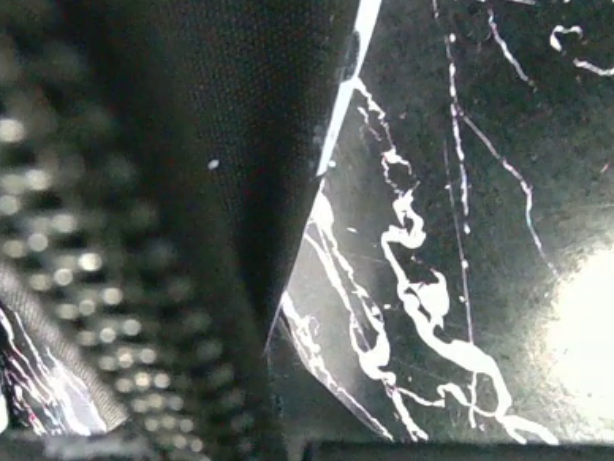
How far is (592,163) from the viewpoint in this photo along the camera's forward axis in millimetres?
201

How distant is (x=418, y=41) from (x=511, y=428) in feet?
0.515

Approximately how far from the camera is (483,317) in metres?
0.244

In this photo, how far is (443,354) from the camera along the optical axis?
26.2 cm

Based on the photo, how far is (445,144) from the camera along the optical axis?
0.745 feet

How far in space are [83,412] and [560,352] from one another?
40.6 centimetres

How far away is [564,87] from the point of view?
0.198m

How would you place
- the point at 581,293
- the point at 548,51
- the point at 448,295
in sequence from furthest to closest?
1. the point at 448,295
2. the point at 581,293
3. the point at 548,51

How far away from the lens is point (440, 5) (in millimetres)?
209

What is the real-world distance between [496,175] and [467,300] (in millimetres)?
53

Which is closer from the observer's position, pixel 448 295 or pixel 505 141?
pixel 505 141

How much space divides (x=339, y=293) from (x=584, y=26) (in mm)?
146

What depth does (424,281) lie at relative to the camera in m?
0.254

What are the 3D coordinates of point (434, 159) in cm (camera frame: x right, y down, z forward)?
(4.6, -2.6, 23.2)

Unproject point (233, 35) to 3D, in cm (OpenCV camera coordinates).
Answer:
(-1.1, -2.9, 9.3)

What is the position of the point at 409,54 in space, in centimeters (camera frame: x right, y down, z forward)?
(3.5, -6.1, 22.2)

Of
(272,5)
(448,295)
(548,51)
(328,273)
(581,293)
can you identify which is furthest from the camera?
(328,273)

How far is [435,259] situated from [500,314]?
3.2 cm

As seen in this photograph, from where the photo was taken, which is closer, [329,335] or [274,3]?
[274,3]

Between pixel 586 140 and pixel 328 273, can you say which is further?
pixel 328 273

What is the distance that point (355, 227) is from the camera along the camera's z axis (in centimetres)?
26.5

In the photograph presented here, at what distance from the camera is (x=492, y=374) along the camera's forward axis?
0.252 metres
